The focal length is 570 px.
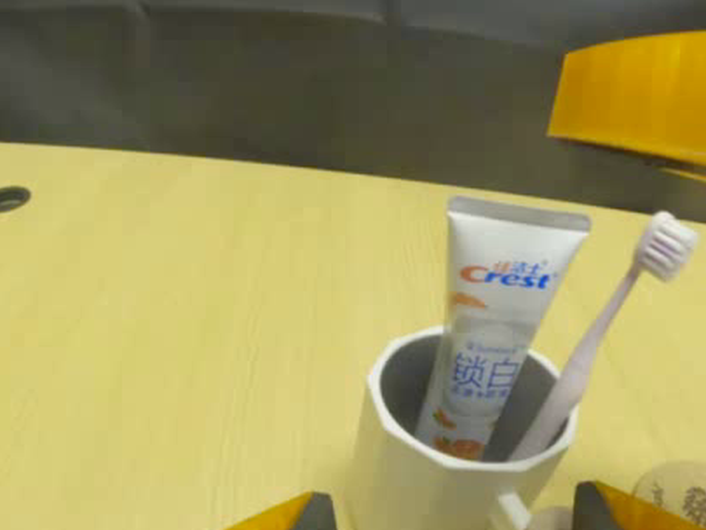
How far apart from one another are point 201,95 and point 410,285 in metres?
0.41

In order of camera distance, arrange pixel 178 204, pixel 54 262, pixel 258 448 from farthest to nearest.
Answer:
pixel 178 204 > pixel 54 262 > pixel 258 448

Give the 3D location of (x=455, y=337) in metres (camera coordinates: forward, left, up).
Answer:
(0.208, -0.039, -0.031)

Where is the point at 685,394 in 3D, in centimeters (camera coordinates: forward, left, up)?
(37.3, -25.9, -11.9)

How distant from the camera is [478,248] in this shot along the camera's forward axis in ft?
0.62

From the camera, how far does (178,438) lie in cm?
30.1

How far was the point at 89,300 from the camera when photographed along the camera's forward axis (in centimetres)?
40.1

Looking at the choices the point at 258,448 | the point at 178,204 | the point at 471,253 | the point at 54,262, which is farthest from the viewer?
the point at 178,204

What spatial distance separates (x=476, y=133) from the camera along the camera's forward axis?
669mm

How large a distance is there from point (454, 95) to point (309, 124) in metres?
0.18

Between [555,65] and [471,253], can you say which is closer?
[471,253]

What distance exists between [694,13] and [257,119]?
587mm

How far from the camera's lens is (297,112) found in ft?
2.20

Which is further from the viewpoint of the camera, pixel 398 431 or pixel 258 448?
pixel 258 448

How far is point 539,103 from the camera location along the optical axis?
0.64 metres

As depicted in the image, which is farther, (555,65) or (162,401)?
(555,65)

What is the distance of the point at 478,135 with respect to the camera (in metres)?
0.67

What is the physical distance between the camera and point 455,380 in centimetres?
21.7

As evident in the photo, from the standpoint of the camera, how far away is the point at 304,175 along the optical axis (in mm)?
673

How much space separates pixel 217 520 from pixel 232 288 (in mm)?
225

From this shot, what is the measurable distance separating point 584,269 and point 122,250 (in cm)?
45.2

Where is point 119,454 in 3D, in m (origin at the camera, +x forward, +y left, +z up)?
(0.283, 0.137, -0.119)

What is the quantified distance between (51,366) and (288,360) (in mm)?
167
